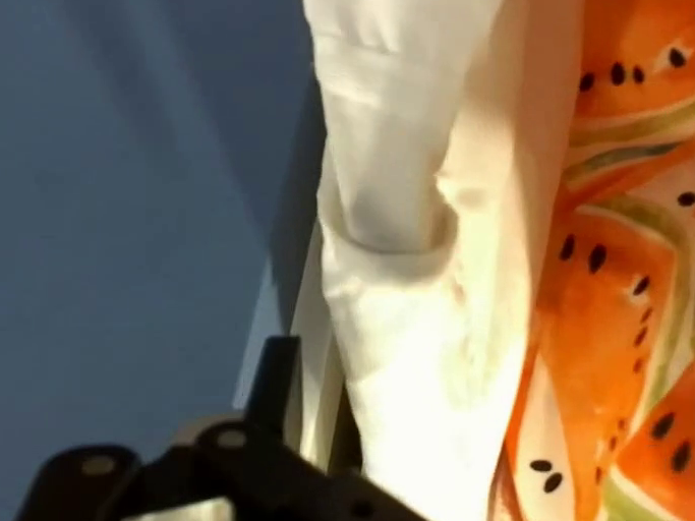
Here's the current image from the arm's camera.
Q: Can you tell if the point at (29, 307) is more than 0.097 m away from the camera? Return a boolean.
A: true
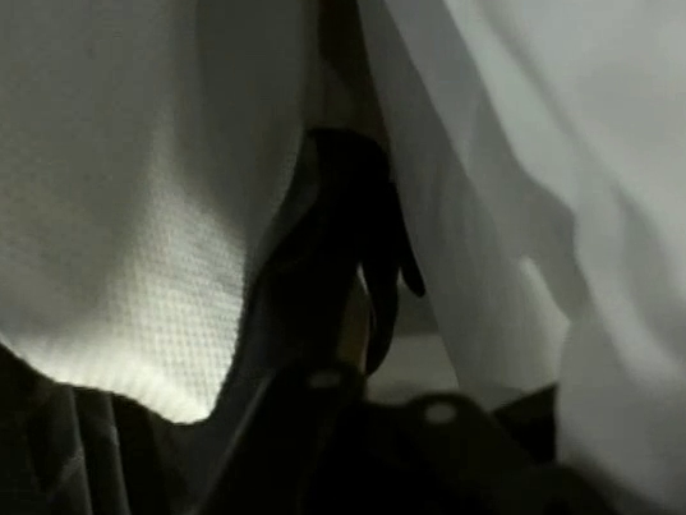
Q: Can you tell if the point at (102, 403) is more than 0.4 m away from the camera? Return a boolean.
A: false
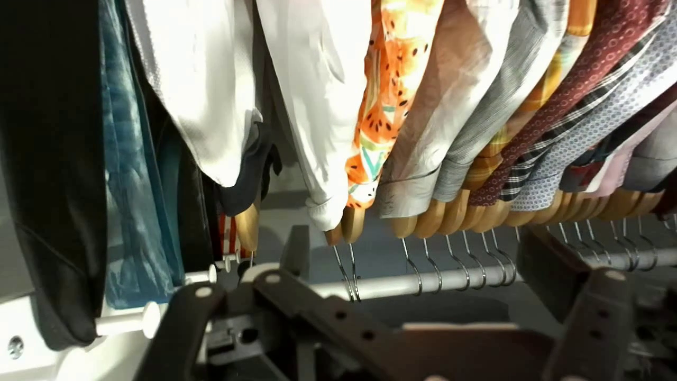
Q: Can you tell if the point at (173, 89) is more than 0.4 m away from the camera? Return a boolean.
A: false
